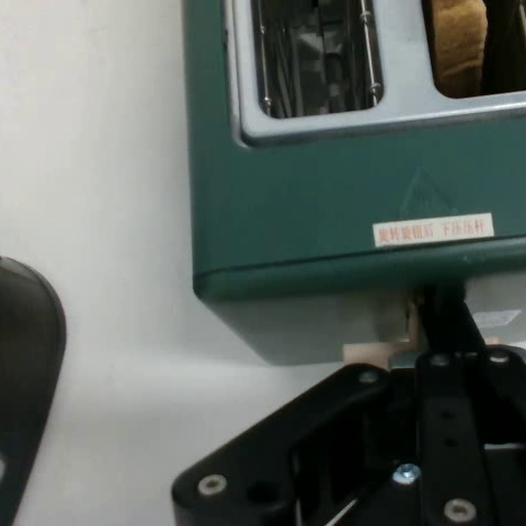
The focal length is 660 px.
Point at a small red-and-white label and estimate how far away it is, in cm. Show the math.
Position in the image: (434, 231)
Edge pixels: (374, 235), (492, 225)
Size in the image = √((492 - 374)² + (235 - 225)²) = 118 px
Real size ≈ 2.8 cm
Depth = focal length × real size / size in the image = 660 × 2.8 / 118 = 15.7 cm
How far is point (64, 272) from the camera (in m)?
0.330
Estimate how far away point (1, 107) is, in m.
0.364
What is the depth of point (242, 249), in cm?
15.9
